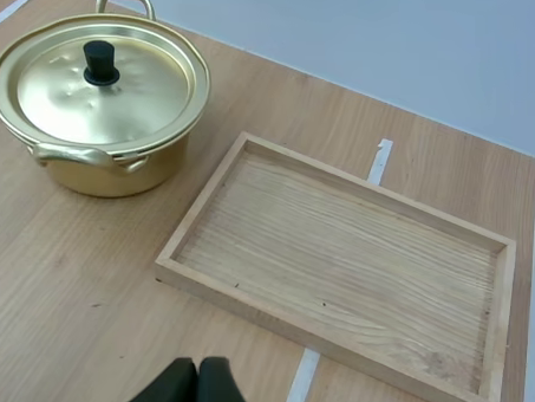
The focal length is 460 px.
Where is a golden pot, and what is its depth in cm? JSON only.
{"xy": [102, 101], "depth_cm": 34.6}
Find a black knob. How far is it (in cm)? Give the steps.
Location: (102, 60)
Edge pixels: (100, 40), (102, 85)
Size in pixels = sqrt((102 - 100)^2 + (85 - 40)^2) = 45 px
True size: about 3.2 cm
Depth = focal length * true size / size in pixels = 460 * 3.2 / 45 = 32.7 cm
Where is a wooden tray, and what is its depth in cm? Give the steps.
Location: (207, 286)
Edge pixels: (197, 197), (507, 337)
Size in pixels = sqrt((507 - 197)^2 + (337 - 197)^2) = 340 px
True size: about 26.0 cm
Depth = focal length * true size / size in pixels = 460 * 26.0 / 340 = 35.2 cm
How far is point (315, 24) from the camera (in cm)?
47.0
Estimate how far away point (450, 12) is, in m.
0.412
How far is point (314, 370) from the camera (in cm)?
33.1
